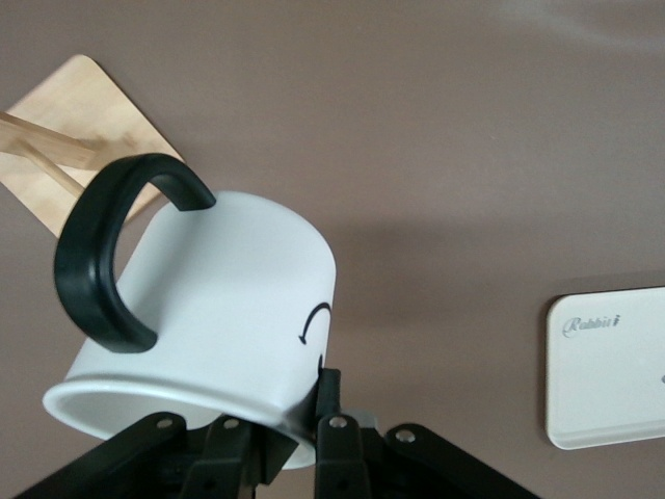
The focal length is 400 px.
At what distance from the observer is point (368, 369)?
518mm

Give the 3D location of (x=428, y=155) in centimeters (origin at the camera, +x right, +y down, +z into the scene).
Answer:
(11.6, -12.3, 50.2)

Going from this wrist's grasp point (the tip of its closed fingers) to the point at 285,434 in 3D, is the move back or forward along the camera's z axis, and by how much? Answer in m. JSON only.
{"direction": "back", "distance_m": 0.045}

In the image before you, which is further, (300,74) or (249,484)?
(300,74)

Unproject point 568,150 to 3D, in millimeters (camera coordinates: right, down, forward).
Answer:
(308, -137, 528)

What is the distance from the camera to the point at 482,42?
0.50 m

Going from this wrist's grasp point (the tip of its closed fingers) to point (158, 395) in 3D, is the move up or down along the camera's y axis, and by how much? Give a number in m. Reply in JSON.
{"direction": "up", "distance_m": 0.025}

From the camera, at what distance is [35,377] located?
1.519 ft

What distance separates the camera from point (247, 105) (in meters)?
0.47

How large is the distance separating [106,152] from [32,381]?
27.8 centimetres

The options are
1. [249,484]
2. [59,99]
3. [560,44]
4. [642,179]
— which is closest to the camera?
[249,484]

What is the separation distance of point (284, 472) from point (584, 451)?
1.407 feet

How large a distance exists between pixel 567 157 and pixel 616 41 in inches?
6.34

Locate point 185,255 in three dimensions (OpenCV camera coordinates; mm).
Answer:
(-49, 0, 132)

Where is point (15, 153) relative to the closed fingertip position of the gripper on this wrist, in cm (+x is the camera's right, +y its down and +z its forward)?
(-24.1, -14.1, 14.9)

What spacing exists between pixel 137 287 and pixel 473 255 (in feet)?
1.53

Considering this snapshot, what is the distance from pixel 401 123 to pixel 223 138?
214 mm

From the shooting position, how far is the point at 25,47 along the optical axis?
1.411ft

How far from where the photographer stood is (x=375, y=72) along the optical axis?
19.03 inches

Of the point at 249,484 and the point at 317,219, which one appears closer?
the point at 249,484

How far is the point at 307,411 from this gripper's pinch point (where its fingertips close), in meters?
0.04

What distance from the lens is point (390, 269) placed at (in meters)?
0.51

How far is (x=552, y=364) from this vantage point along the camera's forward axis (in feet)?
1.80

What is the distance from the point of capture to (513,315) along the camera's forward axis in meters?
0.54

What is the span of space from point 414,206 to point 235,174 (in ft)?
0.73

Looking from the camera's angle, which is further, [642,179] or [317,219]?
[642,179]

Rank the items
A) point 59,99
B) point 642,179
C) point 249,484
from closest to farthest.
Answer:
point 249,484 → point 59,99 → point 642,179
